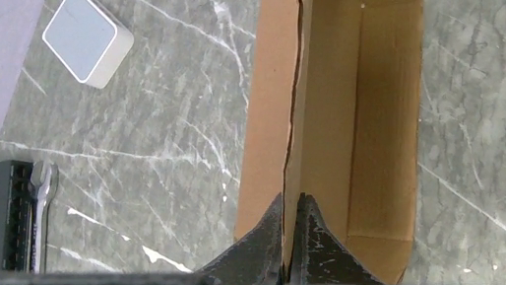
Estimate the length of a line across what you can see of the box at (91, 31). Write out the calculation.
Physical size ~ 7.4 cm
Edge pixels: (66, 67), (107, 11)
Size in the image = sqrt((107 - 66)**2 + (67 - 11)**2) = 69 px
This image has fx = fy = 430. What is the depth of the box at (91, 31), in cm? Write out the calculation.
Distance = focal length * physical size / size in the image = 430 * 7.4 / 69 = 46.1 cm
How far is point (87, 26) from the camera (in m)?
0.438
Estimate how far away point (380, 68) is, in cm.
31.4
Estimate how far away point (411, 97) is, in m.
0.304
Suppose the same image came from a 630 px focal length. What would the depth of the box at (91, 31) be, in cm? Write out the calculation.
Distance = focal length * physical size / size in the image = 630 * 7.4 / 69 = 67.6 cm
